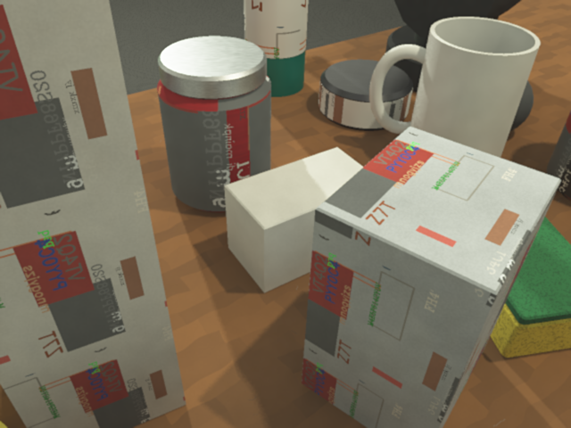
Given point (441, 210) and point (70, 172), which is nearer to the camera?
point (70, 172)

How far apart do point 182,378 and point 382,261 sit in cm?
13.7

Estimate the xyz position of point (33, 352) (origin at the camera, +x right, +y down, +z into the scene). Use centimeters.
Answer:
(-9.1, 5.0, 18.2)

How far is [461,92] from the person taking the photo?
34.5 centimetres

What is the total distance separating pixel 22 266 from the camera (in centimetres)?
15.9

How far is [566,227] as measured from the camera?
35.8 centimetres

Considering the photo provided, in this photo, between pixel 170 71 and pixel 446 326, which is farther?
pixel 170 71

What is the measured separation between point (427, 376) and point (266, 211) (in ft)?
0.416

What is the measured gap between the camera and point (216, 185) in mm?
340

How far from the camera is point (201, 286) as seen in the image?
12.10 inches

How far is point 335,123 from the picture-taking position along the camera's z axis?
463 millimetres

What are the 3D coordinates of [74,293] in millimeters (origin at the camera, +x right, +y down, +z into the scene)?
(-73, 28, 175)

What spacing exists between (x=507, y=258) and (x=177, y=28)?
9.060 feet

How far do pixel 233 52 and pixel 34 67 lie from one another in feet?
0.690

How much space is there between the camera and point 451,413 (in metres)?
0.248

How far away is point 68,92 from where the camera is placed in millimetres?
134

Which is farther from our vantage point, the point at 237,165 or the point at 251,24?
the point at 251,24
